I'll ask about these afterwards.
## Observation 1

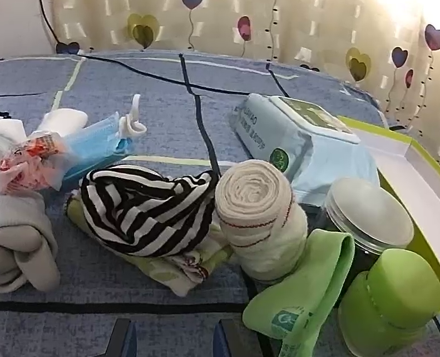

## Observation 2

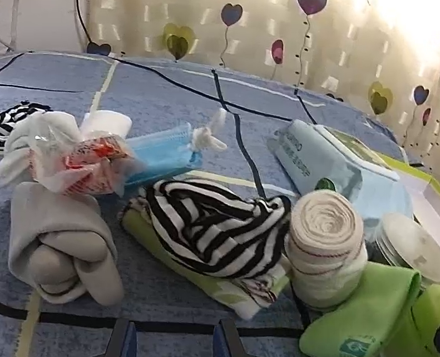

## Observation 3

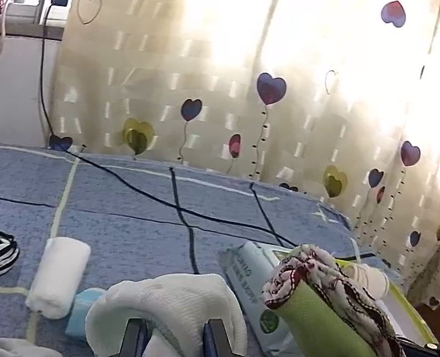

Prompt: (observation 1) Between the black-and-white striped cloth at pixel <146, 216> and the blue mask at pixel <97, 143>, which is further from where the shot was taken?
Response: Probably the blue mask.

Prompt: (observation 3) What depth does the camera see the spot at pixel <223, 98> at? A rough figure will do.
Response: Close to 634 millimeters.

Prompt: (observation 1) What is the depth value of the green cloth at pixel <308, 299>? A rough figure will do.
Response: It's about 154 millimeters away.

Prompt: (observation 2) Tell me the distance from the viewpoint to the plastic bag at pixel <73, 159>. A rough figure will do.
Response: Approximately 179 millimeters.

